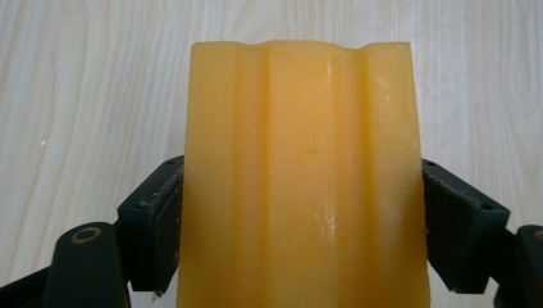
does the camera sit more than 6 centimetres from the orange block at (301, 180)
yes

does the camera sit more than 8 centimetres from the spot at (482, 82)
yes

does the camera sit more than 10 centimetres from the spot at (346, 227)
no

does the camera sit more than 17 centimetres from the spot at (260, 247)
no

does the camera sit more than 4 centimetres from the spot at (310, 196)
yes

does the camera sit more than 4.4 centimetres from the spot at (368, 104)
yes

